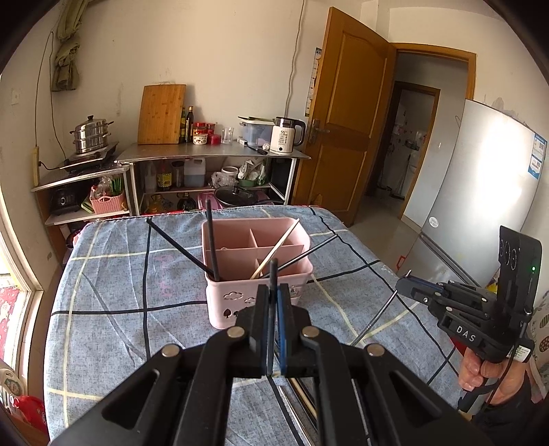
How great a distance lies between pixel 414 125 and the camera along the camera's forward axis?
2665mm

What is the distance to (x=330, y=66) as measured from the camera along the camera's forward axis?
1070 millimetres

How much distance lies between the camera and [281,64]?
1.26 m

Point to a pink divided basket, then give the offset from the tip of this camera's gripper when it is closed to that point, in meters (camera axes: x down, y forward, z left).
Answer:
[228, 304], offset (0.060, 0.148, 0.059)

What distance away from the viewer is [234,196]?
4.541ft

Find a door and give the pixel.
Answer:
(347, 113)

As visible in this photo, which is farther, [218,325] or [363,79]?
[363,79]

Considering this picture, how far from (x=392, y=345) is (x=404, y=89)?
3.55 metres

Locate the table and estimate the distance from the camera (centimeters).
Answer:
(113, 309), 27.4 centimeters

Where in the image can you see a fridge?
(480,192)

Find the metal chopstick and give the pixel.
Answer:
(374, 319)

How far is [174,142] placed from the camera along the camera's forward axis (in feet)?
4.10

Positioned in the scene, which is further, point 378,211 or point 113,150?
point 378,211

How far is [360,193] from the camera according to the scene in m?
1.92

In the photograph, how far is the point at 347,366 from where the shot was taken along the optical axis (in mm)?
60

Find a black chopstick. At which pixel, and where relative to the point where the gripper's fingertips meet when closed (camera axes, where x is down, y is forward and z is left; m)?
(273, 271), offset (-0.012, 0.006, -0.001)

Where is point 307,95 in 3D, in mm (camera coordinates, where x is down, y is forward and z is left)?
(-1199, 1498, -305)

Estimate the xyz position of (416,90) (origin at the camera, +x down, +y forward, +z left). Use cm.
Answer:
(-208.8, 192.5, -207.3)

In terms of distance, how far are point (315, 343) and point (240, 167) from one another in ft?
5.62

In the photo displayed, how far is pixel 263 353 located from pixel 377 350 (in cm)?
4.5

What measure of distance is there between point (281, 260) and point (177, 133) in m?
1.35

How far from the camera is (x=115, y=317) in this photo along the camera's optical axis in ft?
0.87

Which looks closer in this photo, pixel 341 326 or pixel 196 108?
pixel 341 326
